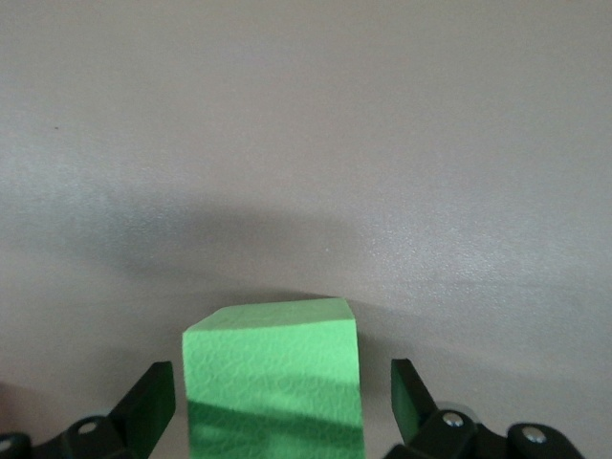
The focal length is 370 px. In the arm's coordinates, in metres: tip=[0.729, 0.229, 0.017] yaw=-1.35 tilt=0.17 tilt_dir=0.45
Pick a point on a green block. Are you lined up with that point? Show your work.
Green block: pixel (273, 378)
Going straight down, the gripper lands at: (283, 365)
Error right in the image ≈ 0.000 m
Error up in the image ≈ 0.008 m, ignoring height (the point only appears below the landing spot because of the viewpoint)
Image right, in the arm's axes = (cos(yaw), sin(yaw)) = (cos(-1.35), sin(-1.35)) = (0.219, -0.976)
Image up, in the arm's axes = (-sin(yaw), cos(yaw)) = (0.976, 0.219)
Move = error right · image right + error up · image up = 0.000 · (0.219, -0.976) + 0.008 · (0.976, 0.219) = (0.008, 0.002) m
Target = tip + move = (0.729, 0.229) + (0.008, 0.002) = (0.737, 0.231) m
Distance to move = √(0.008² + 0.002²) = 0.008 m
Lined up (within 0.02 m)? 0.008 < 0.02, so yes
